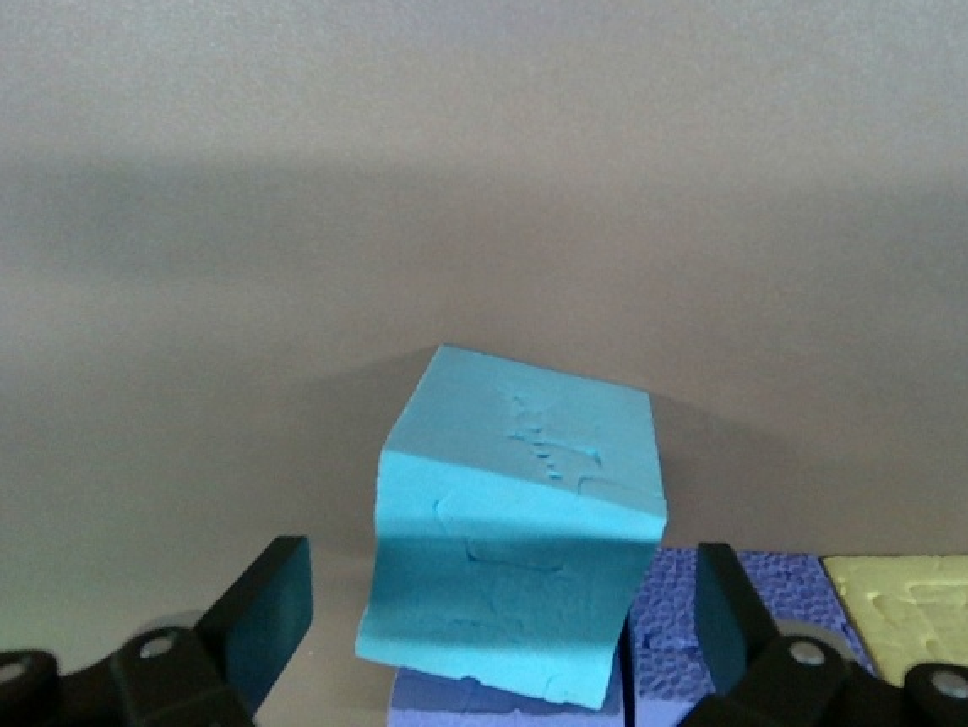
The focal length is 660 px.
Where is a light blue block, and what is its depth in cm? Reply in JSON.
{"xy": [524, 514], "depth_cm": 13.5}
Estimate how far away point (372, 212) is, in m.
0.174
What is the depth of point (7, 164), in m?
0.176
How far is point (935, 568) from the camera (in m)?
0.196
